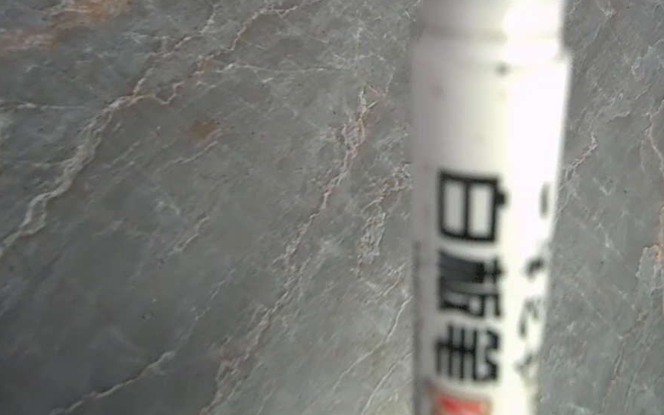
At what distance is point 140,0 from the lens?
7.52 inches

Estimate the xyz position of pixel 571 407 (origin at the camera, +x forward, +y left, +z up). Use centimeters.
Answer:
(20.7, -10.3, -8.0)

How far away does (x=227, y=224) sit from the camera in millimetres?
182

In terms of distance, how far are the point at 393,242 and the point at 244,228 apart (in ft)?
0.18

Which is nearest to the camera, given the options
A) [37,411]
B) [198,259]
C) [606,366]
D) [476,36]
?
[476,36]

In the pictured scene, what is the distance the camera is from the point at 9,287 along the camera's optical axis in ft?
0.53

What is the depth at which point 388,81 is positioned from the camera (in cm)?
21.6

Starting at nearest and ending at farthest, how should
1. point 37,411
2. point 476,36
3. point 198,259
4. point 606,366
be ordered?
1. point 476,36
2. point 37,411
3. point 198,259
4. point 606,366

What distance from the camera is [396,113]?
21.4cm

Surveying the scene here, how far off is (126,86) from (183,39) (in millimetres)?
25

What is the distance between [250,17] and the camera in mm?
202

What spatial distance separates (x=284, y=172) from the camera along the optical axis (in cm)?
19.2

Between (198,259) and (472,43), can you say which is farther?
(198,259)

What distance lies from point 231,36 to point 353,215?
76 mm

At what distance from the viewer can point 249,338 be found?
0.576ft

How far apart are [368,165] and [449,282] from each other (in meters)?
0.16

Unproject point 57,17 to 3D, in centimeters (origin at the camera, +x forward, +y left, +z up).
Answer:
(18.1, 8.3, 5.7)

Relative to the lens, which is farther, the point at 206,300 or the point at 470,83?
the point at 206,300

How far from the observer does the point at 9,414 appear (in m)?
0.15

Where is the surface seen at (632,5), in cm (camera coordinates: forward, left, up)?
(29.2, -19.4, 12.3)

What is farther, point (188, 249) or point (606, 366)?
point (606, 366)

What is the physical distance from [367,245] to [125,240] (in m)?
0.08

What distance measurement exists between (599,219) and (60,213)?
221 millimetres
